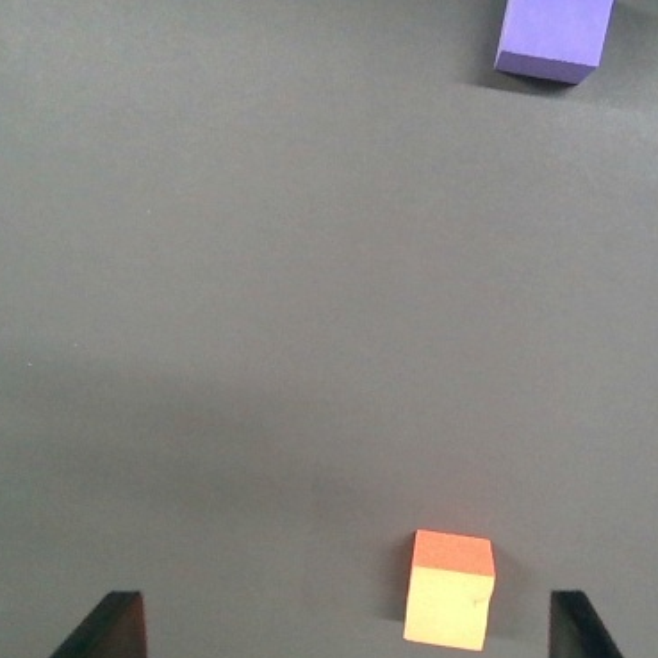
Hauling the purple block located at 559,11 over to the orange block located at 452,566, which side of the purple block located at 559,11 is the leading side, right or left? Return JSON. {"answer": "left"}
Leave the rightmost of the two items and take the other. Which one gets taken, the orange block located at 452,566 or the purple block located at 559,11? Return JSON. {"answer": "the orange block"}
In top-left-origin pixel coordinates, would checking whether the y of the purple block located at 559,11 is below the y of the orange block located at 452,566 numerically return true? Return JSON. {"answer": "yes"}
